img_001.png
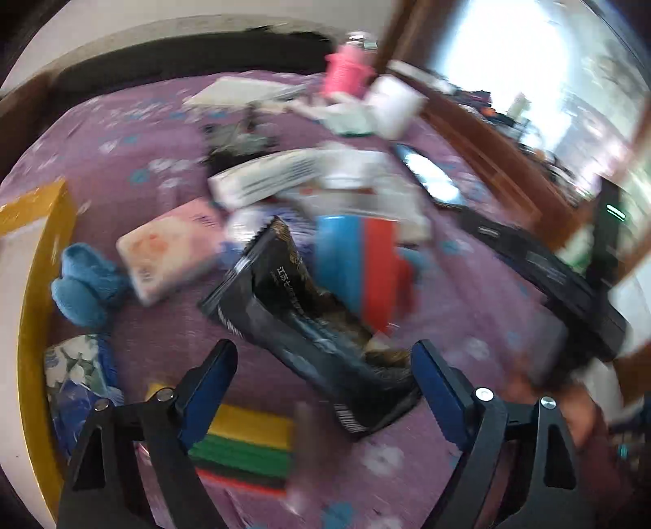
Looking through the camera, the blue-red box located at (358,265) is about 15.2 cm away.
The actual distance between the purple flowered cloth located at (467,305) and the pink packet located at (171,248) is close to 25.9 cm.
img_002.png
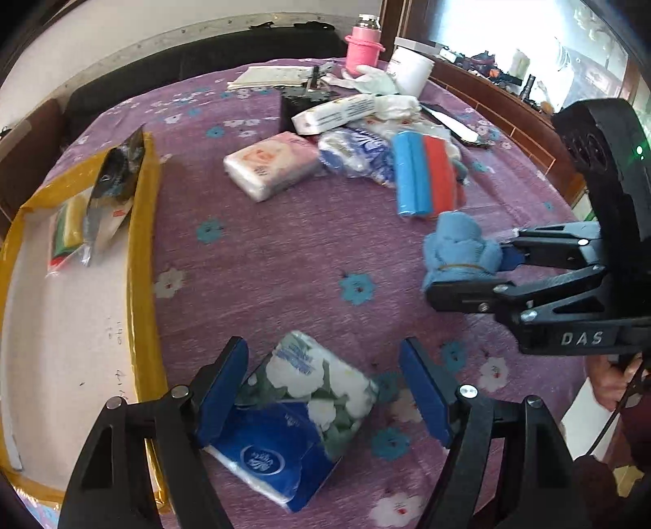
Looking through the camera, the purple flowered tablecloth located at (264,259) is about 16.4 cm away.
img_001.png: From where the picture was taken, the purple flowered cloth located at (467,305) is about 21.8 cm away.
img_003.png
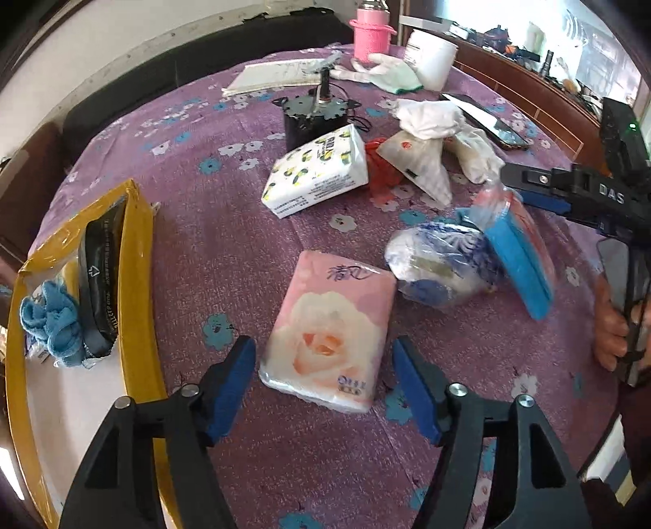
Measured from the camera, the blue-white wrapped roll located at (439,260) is 13.2 cm away.
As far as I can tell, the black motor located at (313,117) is 16.9 cm from the camera.
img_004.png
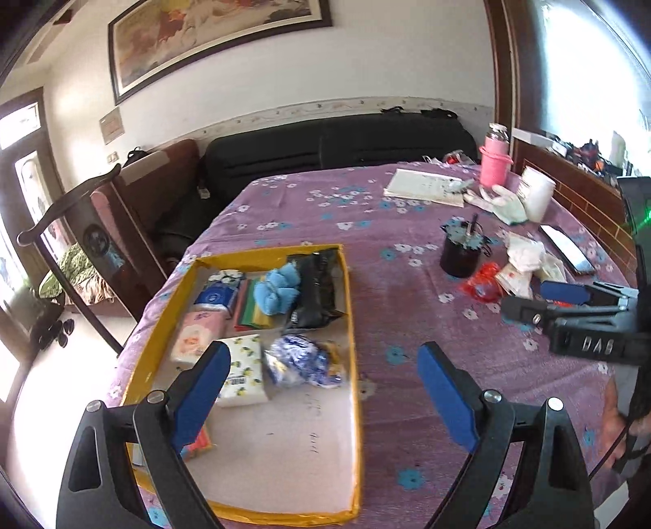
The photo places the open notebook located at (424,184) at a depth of 57.5 cm.
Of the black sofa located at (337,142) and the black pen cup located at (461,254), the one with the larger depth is the black sofa.
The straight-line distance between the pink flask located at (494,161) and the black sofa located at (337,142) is 111.3 cm.
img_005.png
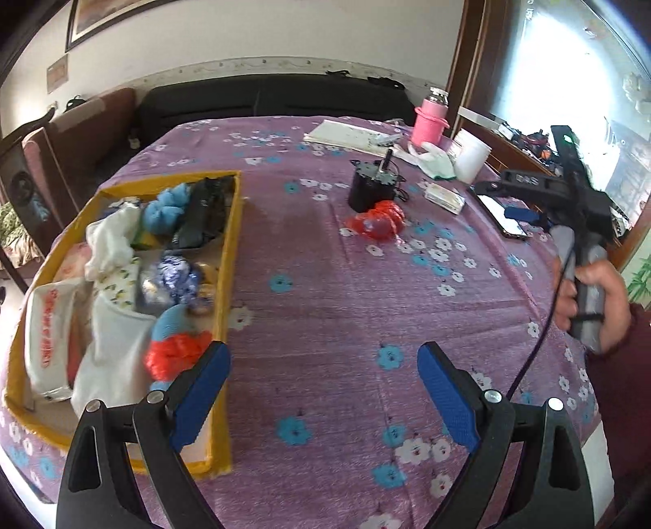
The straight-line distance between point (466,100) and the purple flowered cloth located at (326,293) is 164.5 cm.
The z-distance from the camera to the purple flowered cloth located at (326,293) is 22.7 cm.
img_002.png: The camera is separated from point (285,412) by 9.0 cm.
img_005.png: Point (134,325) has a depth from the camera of 14.4 cm.
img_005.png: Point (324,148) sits 47.6 cm from the camera.
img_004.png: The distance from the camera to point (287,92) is 139.3 cm.
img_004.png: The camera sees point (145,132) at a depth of 147.4 cm.
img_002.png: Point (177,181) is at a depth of 20.4 cm.
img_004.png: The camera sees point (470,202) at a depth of 48.4 cm.
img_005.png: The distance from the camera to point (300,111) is 127.4 cm.
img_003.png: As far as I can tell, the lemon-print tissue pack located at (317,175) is 15.0 cm from the camera.
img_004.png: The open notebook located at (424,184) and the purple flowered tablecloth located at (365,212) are 21.6 cm apart.
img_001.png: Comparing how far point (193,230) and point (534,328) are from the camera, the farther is point (534,328).
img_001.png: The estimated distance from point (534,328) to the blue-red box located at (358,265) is 27.3 cm.
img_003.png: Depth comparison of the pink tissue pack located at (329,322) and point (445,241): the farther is point (445,241).
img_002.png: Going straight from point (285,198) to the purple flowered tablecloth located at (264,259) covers 6.4 cm.
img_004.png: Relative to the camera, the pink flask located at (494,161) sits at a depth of 49.7 cm.
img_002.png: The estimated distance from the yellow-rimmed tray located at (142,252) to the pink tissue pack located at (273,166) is 11.9 cm.
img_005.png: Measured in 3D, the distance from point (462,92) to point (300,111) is 111.4 cm.
